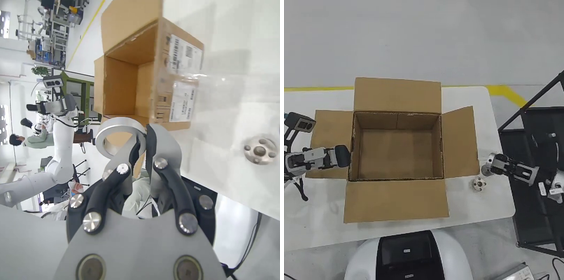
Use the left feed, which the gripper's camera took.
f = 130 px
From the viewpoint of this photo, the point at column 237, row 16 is 23.8 centimetres away.
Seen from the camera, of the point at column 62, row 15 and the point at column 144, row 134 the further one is the point at column 62, row 15.
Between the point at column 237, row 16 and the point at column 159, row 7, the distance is 19.0 centimetres.
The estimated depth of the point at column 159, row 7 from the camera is 21.1 centimetres.
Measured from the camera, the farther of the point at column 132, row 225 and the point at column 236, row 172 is the point at column 236, row 172.
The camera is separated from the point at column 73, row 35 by 418.3 centimetres.
